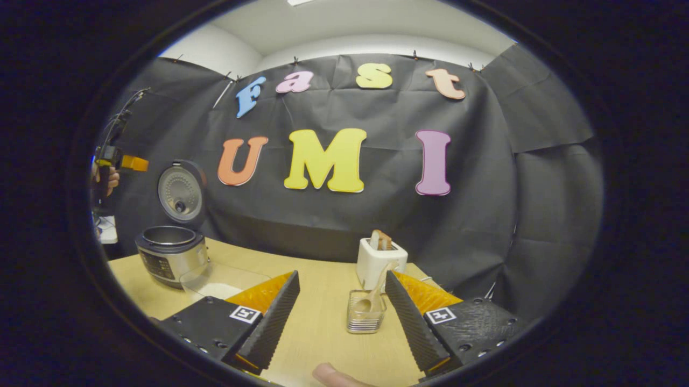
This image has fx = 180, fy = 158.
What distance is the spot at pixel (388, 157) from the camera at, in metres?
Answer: 0.679
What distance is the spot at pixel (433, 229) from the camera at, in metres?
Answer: 0.680
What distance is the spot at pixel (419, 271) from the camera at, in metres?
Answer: 0.654
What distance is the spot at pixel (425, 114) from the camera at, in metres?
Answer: 0.636
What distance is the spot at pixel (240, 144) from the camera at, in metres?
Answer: 0.840
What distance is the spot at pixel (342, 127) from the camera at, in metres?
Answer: 0.722
